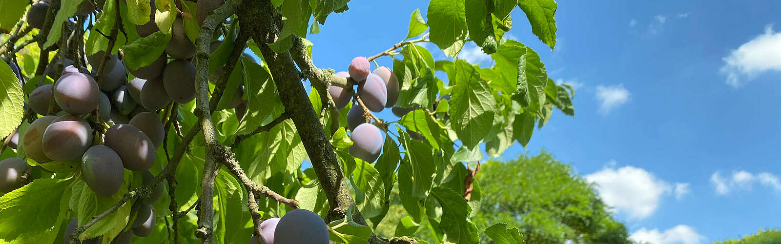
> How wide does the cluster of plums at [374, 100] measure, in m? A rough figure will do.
About 0.08 m.
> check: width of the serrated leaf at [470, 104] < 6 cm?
yes
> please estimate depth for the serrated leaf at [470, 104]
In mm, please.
Depth: 732 mm.
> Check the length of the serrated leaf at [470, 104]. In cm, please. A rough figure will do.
I'd put the serrated leaf at [470, 104] at 9 cm.
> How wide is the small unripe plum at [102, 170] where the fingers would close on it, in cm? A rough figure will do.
Probably around 3 cm.
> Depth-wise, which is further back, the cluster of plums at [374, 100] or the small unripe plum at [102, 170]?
That would be the cluster of plums.
